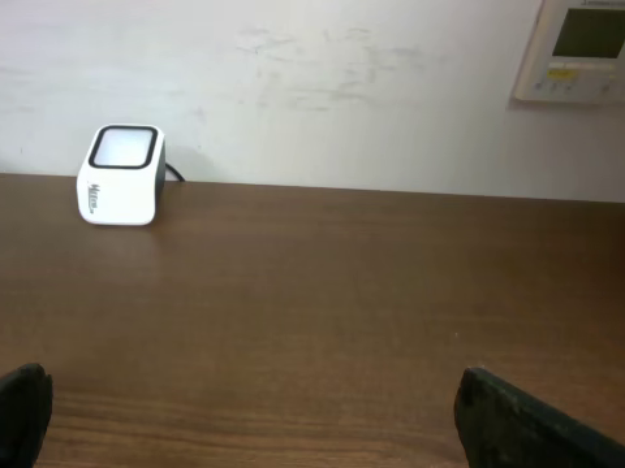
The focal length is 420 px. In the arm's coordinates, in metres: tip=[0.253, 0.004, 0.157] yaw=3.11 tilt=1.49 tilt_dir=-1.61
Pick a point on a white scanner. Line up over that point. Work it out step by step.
White scanner: pixel (120, 180)
Spot straight below the gripper: below the image
Offset right in the image ~ -0.146 m
Offset up in the image ~ 0.384 m
Image right, in the arm's axes = (cos(yaw), sin(yaw)) = (cos(3.11), sin(3.11)) = (-1.000, 0.032)
Image up, in the arm's axes = (-sin(yaw), cos(yaw)) = (-0.032, -1.000)
Move = offset right * image right + offset up * image up = -0.146 * (-1.000, 0.032) + 0.384 * (-0.032, -1.000) = (0.134, -0.389) m
New position = tip + move = (0.253, 0.004) + (0.134, -0.389) = (0.387, -0.385) m
Distance to move = sqrt(0.134**2 + (-0.389)**2) = 0.411 m
Lined up already (within 0.02 m)? 0.411 >= 0.02, so no
